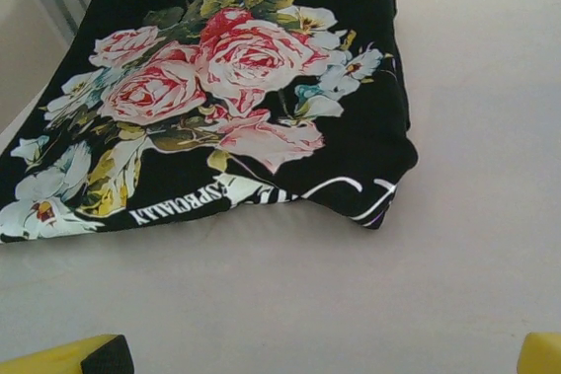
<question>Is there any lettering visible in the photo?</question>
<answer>Yes, there is</answer>
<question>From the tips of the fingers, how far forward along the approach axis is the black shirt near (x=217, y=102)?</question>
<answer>Along where the gripper points, the separation between its tips and the black shirt near (x=217, y=102) is 13.8 cm.</answer>
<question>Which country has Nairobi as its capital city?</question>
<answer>Kenya</answer>
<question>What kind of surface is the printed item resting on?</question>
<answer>It is resting on a plain, pale, smooth surface.</answer>
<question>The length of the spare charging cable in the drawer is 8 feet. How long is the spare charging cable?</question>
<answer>The spare charging cable is 8 feet long.</answer>
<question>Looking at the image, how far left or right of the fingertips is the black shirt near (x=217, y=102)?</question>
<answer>The TCP must translate sideways to align with the black shirt near (x=217, y=102), by 5.4 cm to the left.</answer>
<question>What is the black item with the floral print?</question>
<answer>A folded piece of fabric</answer>
